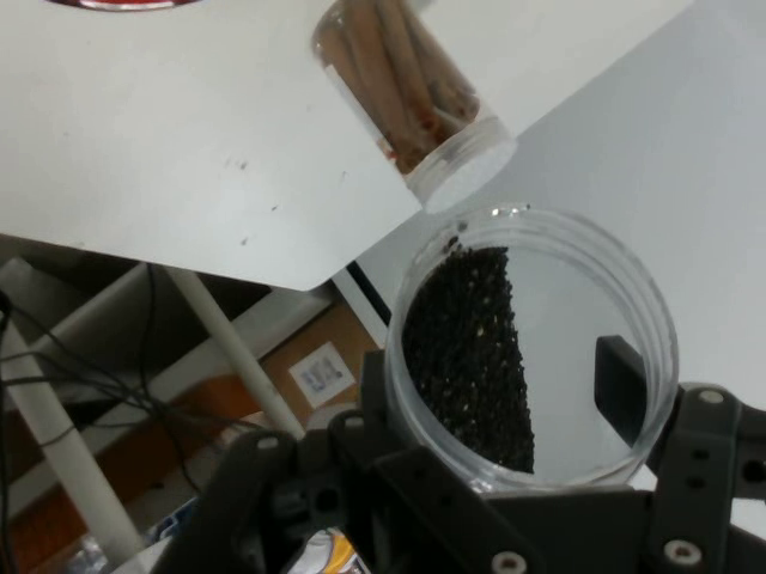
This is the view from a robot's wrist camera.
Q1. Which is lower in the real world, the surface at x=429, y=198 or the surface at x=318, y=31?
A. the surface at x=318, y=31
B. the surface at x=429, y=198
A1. A

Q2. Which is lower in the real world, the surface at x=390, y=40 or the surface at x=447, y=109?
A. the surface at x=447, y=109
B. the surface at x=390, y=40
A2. B

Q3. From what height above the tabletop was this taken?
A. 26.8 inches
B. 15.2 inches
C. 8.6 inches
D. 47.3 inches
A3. C

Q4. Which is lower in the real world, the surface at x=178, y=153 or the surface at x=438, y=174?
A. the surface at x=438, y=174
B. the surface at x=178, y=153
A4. B

